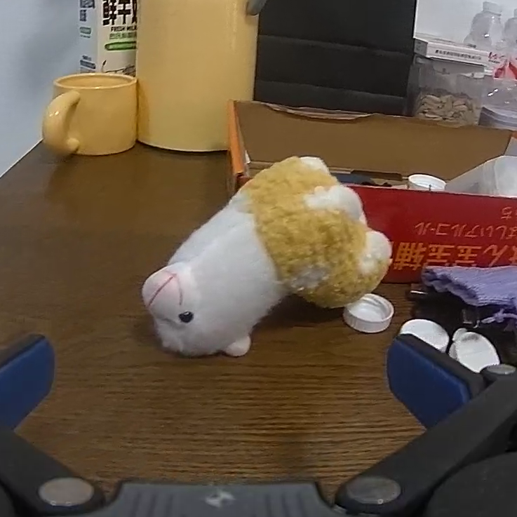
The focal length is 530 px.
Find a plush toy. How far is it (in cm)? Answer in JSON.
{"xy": [292, 230], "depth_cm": 23.5}
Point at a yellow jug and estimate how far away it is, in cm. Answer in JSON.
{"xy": [203, 2], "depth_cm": 52.1}
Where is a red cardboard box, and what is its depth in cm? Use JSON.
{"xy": [428, 226], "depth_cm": 32.2}
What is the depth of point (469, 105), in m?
0.680
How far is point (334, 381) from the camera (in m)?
0.254
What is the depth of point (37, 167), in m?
0.514
